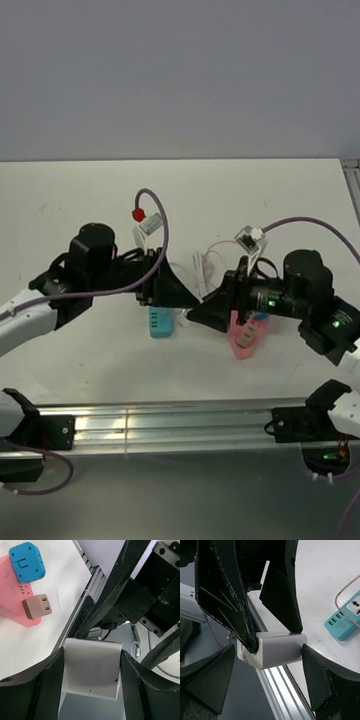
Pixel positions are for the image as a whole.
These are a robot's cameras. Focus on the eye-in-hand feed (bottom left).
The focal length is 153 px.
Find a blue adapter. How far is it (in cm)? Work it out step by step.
Pixel: (27, 561)
Endpoints: (12, 567), (41, 557)
Size in the image = sqrt((41 - 12)^2 + (567 - 557)^2) = 31 px
Physical size: about 5.9 cm
Distance from the camera = focal length * physical size / size in the image = 153 * 5.9 / 31 = 29.1 cm
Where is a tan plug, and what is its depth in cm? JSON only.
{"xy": [36, 606], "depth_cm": 29.1}
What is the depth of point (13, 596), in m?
0.28
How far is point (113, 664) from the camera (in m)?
0.14
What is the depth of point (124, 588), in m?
0.18
